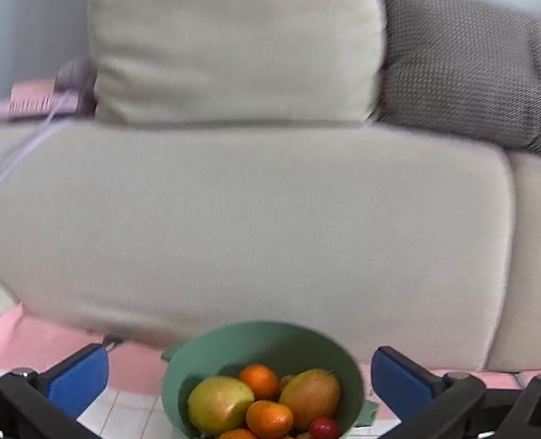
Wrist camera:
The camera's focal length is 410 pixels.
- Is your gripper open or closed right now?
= My gripper is open, with its two jaws spread wide apart.
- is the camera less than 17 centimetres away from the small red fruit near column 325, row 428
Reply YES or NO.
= NO.
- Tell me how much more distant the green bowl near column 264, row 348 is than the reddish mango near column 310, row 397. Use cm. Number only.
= 7.4
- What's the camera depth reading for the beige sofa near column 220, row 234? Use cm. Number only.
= 50.3
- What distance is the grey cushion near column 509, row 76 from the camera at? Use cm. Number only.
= 45.6
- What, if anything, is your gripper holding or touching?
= My gripper isn't holding anything.
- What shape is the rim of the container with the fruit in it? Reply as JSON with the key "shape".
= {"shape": "round"}
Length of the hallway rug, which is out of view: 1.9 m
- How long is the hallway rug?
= The hallway rug is 1.9 m long.
